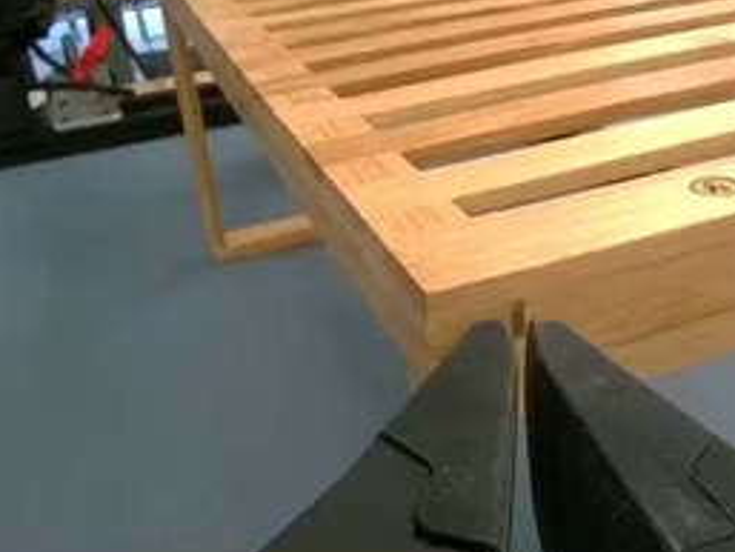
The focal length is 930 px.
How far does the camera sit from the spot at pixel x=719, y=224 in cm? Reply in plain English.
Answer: Its depth is about 13 centimetres.
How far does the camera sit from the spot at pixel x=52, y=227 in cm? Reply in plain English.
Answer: Its depth is about 65 centimetres.
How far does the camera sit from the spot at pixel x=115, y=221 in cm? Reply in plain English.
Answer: Its depth is about 64 centimetres.
